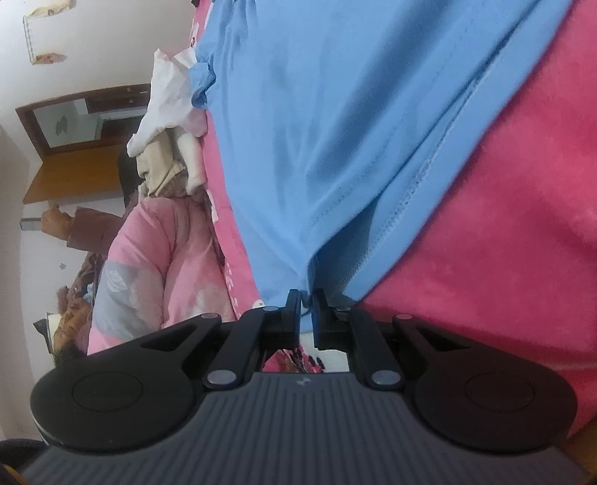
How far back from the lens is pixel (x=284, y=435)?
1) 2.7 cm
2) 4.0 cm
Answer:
2
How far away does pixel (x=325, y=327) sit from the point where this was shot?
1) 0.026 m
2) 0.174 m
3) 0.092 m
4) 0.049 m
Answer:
3
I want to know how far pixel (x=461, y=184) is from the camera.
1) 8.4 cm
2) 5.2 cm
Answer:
1
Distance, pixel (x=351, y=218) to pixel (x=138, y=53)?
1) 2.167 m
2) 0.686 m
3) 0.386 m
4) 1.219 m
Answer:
1
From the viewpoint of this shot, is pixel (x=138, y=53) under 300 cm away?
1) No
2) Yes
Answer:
2
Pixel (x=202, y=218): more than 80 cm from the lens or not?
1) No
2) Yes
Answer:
1
